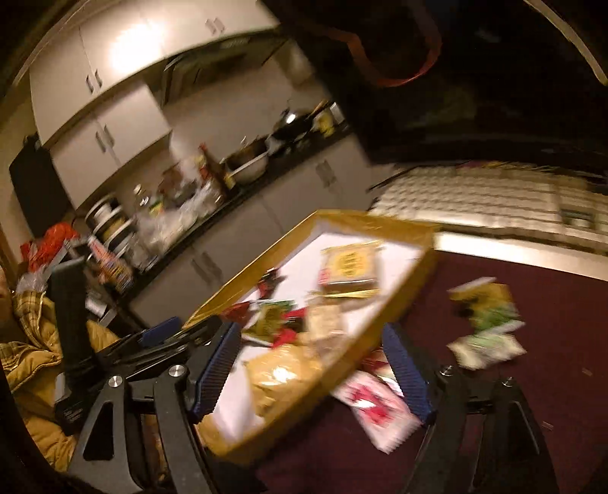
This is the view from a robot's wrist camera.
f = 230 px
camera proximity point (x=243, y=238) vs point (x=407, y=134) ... point (x=407, y=134)
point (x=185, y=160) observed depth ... 121.8 centimeters
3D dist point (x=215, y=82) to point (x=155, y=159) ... 69.7 centimeters
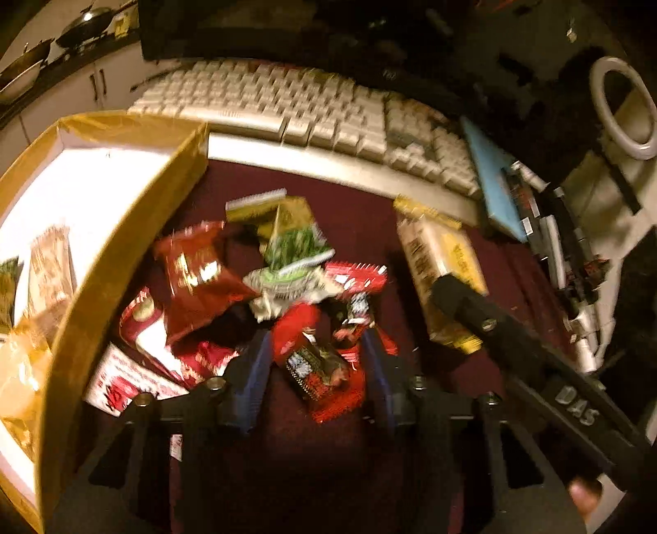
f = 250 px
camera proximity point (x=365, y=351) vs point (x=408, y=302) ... point (x=365, y=351)
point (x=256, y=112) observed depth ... 20.3 centimeters
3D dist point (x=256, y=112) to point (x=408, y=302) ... 21.3 centimeters
